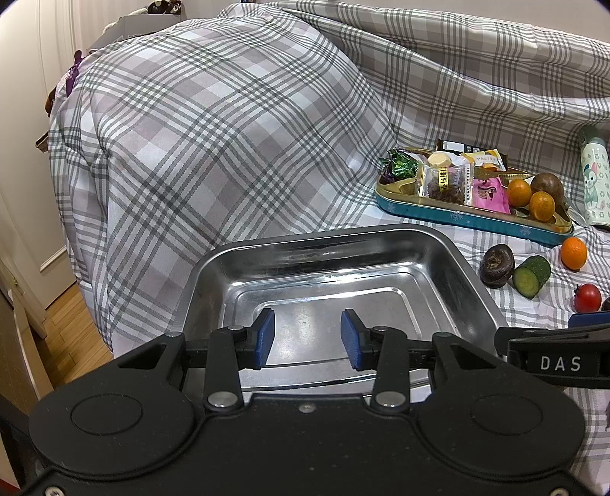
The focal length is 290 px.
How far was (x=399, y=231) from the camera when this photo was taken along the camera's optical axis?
10.92 inches

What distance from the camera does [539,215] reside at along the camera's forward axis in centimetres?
26.5

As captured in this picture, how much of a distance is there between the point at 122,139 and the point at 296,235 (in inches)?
8.02

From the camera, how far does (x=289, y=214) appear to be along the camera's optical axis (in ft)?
1.111

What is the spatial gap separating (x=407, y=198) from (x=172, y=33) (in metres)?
0.408

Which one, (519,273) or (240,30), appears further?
(240,30)

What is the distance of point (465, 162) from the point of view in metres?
0.371

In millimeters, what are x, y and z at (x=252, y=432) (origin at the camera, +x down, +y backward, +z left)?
(38, -50, 12)

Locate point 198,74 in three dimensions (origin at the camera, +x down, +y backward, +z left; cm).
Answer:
(-20.7, -27.7, 13.1)

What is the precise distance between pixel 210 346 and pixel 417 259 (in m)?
0.237

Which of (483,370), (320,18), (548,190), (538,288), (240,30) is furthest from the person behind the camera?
(320,18)

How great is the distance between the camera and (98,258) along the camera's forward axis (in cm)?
26.0

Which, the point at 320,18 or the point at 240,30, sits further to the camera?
the point at 320,18

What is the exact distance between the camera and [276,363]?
0.683ft

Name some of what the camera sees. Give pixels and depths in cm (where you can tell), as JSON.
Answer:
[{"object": "covered mound", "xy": [229, 133], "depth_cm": 27.8}, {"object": "empty steel tray", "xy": [356, 305]}]

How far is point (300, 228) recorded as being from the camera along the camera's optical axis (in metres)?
0.345

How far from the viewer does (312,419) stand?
0.178 ft

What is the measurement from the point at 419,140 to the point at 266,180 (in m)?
0.331
